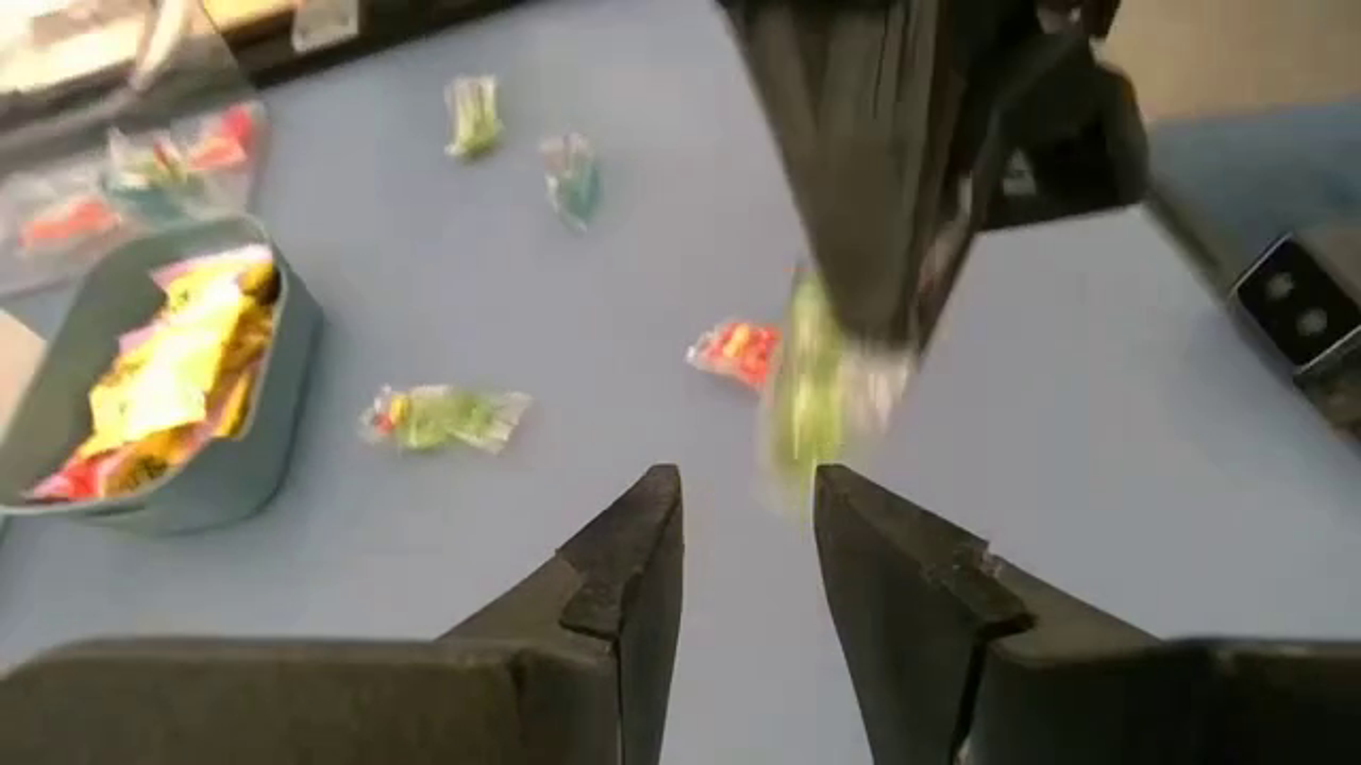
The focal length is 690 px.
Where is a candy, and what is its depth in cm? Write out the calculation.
Position in the image: (428, 415)
Edges: (364, 415), (517, 419)
Size in pixels = sqrt((517 - 364)^2 + (419 - 415)^2) = 153 px
True size ≈ 7.5 cm
Depth = focal length * true size / size in pixels = 690 * 7.5 / 153 = 33.8 cm
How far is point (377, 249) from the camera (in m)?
0.405
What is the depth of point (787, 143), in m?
0.132
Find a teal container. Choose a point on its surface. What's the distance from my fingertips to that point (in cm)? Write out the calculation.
Where the fingertips would meet: at (749, 510), depth ≈ 11.0 cm
Teal container: at (205, 496), depth ≈ 30.0 cm
Forward = object depth - fingertip depth = 30.0 - 11.0 = 19.0 cm
Right of the fingertips ≈ -22.1 cm
Down from the fingertips ≈ 2.8 cm
Distance = sqrt(forward^2 + right^2 + down^2) = sqrt(19.0^2 + (-22.1)^2 + 2.8^2) = 29.3 cm
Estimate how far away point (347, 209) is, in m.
0.428
